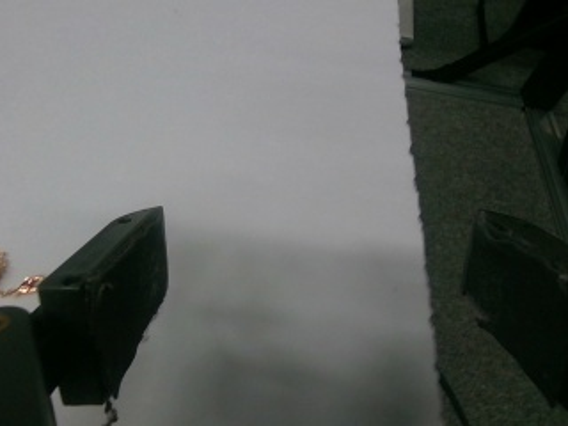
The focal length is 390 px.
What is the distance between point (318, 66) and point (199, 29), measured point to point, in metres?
0.071
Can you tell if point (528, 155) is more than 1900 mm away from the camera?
No
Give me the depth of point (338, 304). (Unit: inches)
5.2
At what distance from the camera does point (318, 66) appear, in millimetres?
207
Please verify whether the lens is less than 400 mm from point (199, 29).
Yes
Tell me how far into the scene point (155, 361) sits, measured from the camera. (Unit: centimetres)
11.5
